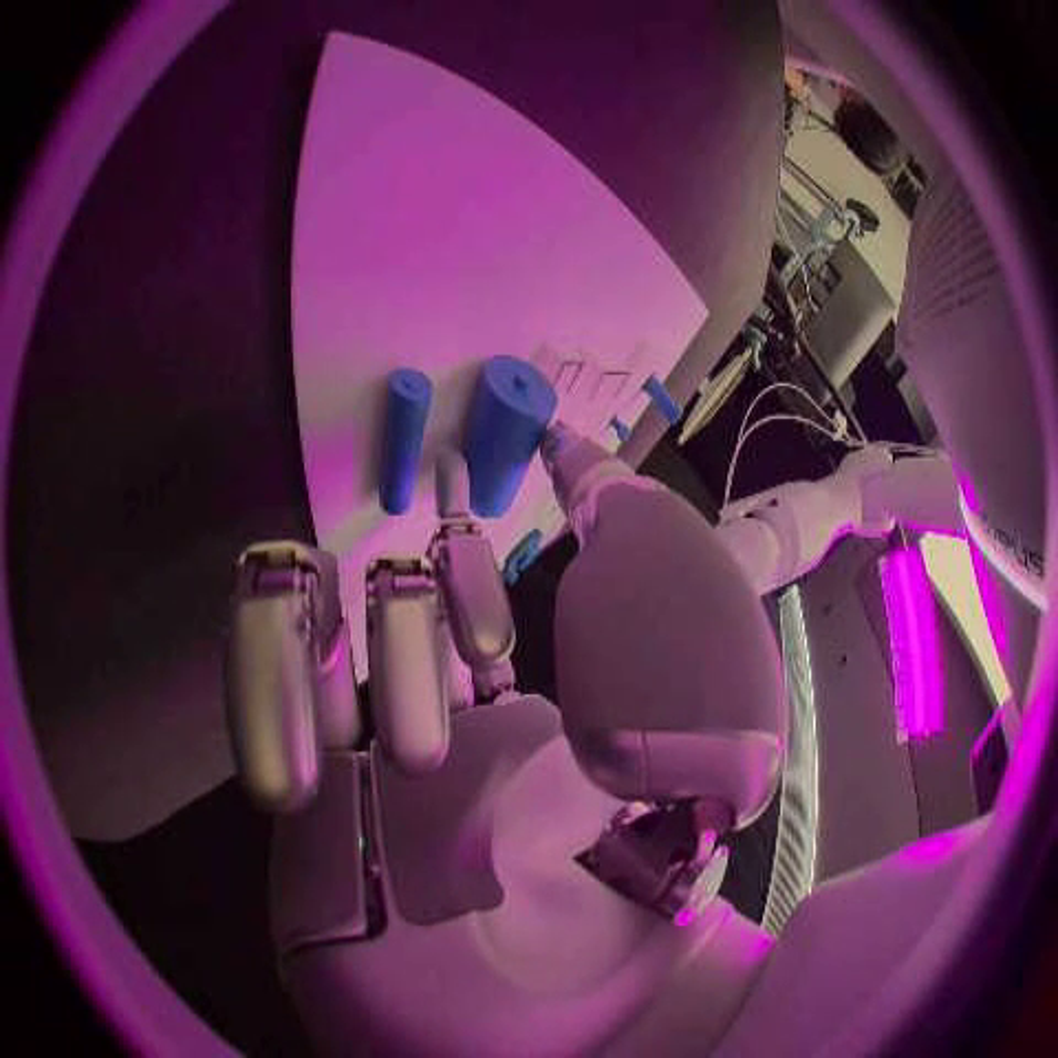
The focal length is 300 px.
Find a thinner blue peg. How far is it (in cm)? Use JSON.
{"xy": [404, 435], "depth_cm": 9.3}
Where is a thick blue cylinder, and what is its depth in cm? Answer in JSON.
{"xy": [508, 426], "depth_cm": 12.0}
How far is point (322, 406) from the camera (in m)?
0.08
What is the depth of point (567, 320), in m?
0.13
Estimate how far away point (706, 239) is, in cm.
15.9
